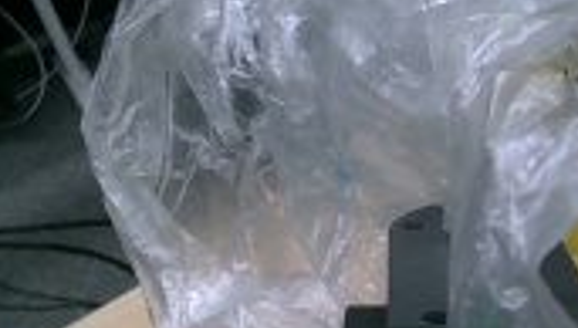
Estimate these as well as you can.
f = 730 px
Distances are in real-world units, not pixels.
The straight-line distance between point column 15, row 28 and point column 49, row 204 is 0.59 m.
Measured from the camera, the closer of point column 133, row 285 and point column 49, row 204 is point column 133, row 285.
Of point column 82, row 295 and point column 126, row 316, the camera is closer to point column 126, row 316.
The distance between the lens and point column 28, row 147 is 1.88 m.
